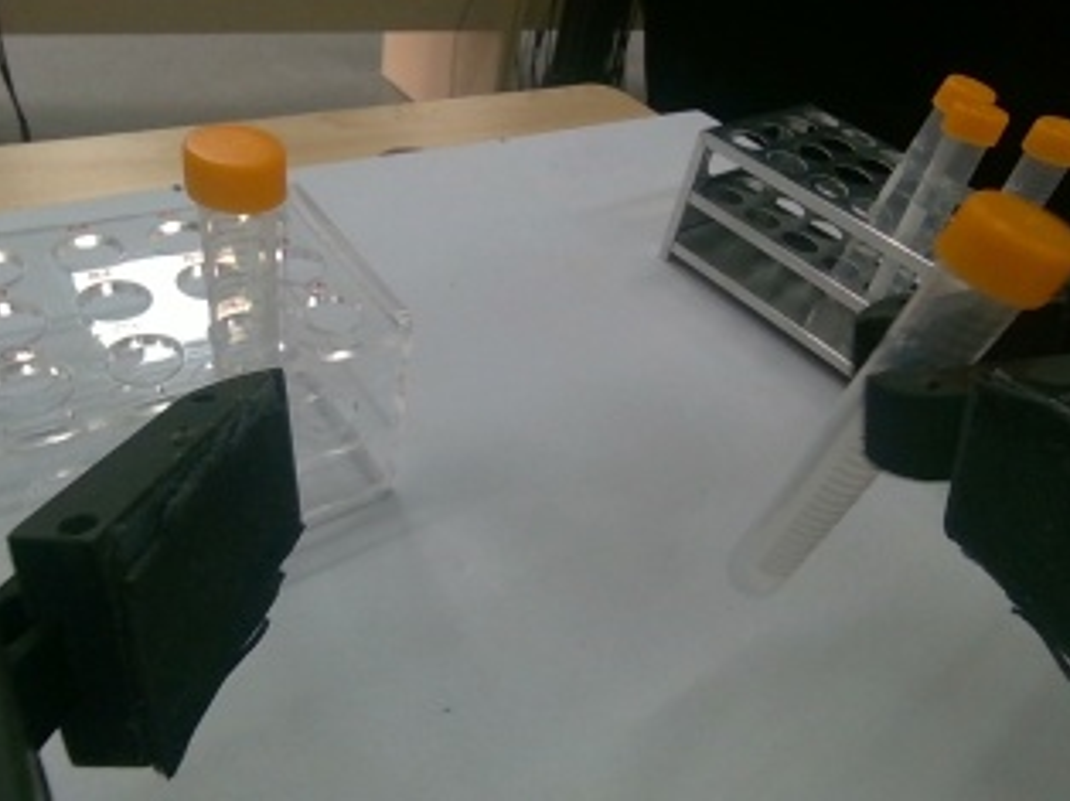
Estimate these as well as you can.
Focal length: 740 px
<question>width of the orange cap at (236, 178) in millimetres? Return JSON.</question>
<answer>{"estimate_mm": 19}</answer>
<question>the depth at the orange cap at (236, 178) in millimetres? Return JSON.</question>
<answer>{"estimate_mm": 152}</answer>
